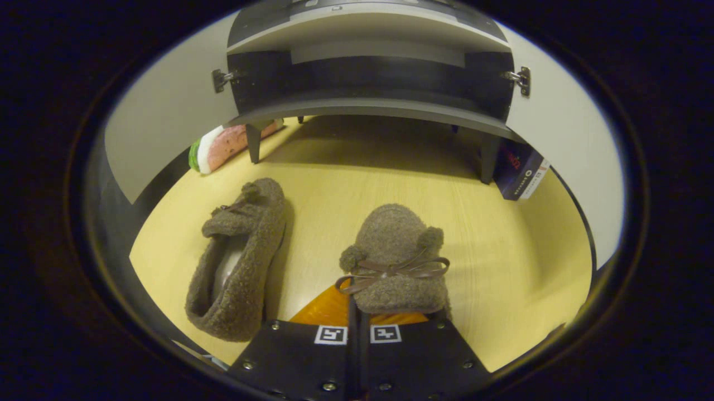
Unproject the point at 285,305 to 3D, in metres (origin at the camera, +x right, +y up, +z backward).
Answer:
(-0.071, -0.112, -0.139)

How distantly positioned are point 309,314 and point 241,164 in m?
0.383

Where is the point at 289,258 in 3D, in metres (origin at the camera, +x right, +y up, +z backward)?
(-0.076, -0.066, -0.178)

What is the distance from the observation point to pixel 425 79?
33.7cm

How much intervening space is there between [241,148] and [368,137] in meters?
0.328

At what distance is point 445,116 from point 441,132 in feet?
0.832

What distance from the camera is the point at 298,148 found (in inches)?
14.04

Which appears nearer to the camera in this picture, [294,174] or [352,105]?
[352,105]

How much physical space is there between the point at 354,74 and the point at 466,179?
16.17 inches

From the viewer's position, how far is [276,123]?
0.450 meters

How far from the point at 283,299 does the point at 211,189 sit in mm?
295

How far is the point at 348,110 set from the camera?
0.685ft

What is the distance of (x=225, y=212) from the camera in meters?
0.149

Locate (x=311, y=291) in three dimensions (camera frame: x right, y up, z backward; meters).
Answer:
(-0.045, -0.095, -0.152)

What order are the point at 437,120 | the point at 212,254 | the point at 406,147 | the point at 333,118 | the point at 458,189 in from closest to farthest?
the point at 212,254 → the point at 437,120 → the point at 458,189 → the point at 406,147 → the point at 333,118

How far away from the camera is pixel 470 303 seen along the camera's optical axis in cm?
12.8

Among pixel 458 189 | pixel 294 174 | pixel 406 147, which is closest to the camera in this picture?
pixel 458 189

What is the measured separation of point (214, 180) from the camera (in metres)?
0.296

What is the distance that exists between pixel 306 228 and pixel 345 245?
5.4cm

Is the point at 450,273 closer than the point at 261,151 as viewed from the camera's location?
Yes

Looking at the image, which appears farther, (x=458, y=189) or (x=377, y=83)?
(x=377, y=83)

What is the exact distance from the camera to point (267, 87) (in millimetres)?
282

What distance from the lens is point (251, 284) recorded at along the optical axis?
0.118m
